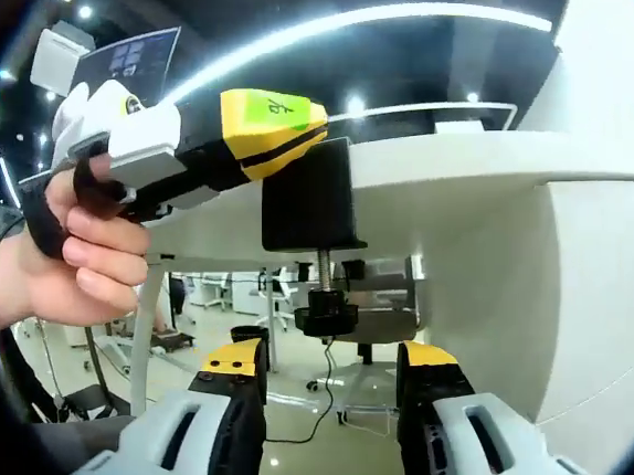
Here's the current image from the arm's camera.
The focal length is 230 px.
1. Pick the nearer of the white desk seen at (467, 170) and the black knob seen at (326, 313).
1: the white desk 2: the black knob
1
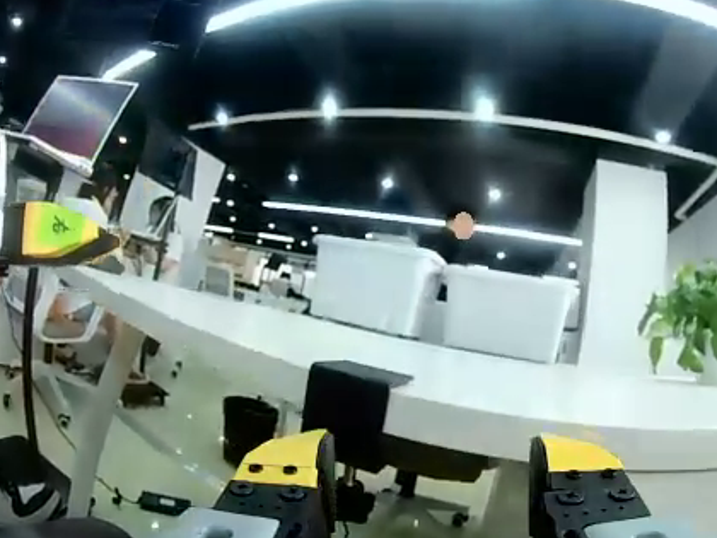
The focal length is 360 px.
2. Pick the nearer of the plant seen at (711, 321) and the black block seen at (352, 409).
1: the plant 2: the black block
2
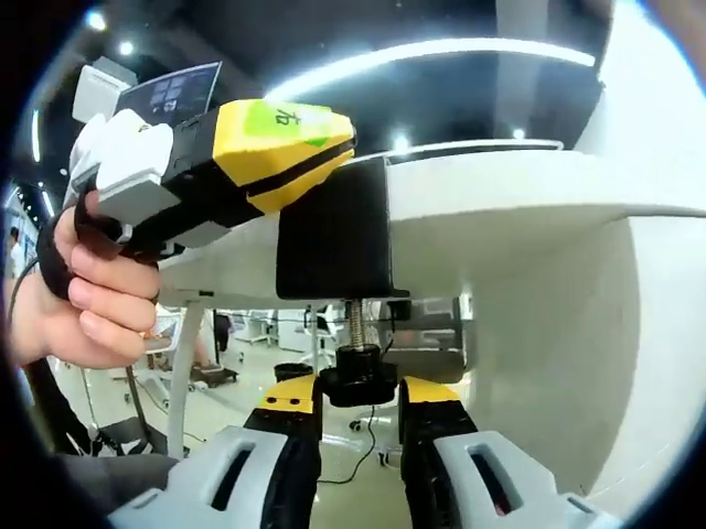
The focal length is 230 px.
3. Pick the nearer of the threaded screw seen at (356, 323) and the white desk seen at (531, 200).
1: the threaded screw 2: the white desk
2
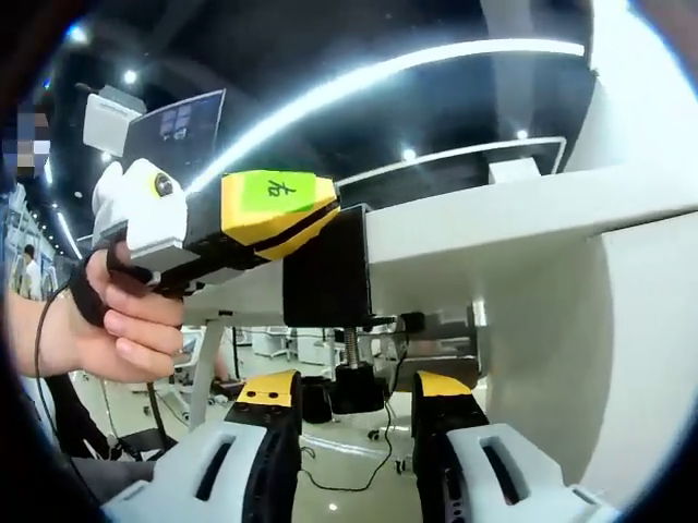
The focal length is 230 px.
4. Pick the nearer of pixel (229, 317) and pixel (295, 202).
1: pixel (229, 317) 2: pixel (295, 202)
2
